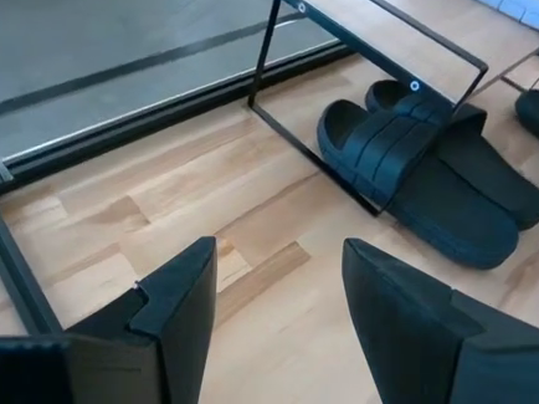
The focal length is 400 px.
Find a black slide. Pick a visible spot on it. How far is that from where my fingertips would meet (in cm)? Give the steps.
Where the fingertips would meet: pixel (281, 254), depth ≈ 11.0 cm
Black slide: pixel (374, 143), depth ≈ 40.5 cm
Ahead = object depth - fingertip depth = 40.5 - 11.0 = 29.5 cm
Right of the fingertips ≈ 12.1 cm
Down from the fingertips ≈ -6.0 cm
Straight-line distance = √(ahead² + right² + down²) = √(29.5² + 12.1² + (-6.0)²) = 32.4 cm
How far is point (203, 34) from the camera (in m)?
2.064
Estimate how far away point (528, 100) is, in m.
0.544
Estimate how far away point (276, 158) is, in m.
0.438
